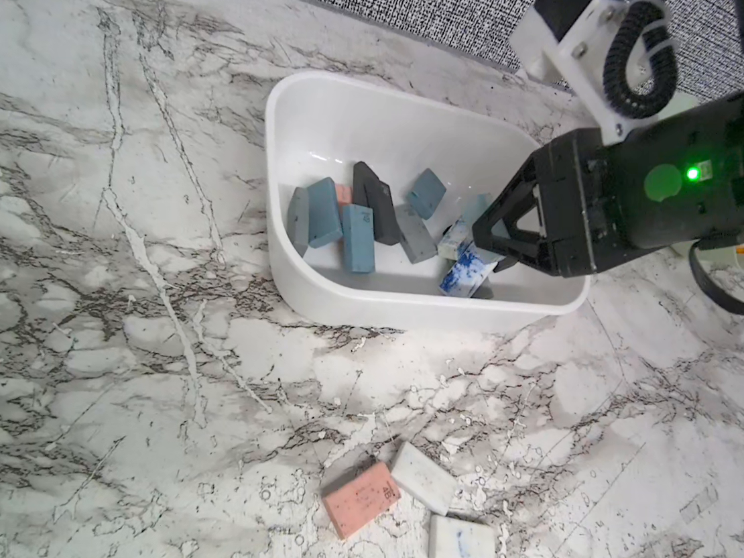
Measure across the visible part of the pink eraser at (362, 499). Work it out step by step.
Physical size ~ 4.3 cm
Edge pixels: (331, 520), (393, 480)
Size in the image = sqrt((393 - 331)**2 + (520 - 480)**2) = 74 px
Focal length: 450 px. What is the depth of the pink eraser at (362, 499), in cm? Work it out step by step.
Distance = focal length * physical size / size in the image = 450 * 4.3 / 74 = 26.1 cm
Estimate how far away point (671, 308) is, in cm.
46.8
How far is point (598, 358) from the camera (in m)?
0.399
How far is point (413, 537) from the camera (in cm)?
27.8
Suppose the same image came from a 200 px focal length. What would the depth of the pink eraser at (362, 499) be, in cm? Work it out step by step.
Distance = focal length * physical size / size in the image = 200 * 4.3 / 74 = 11.6 cm
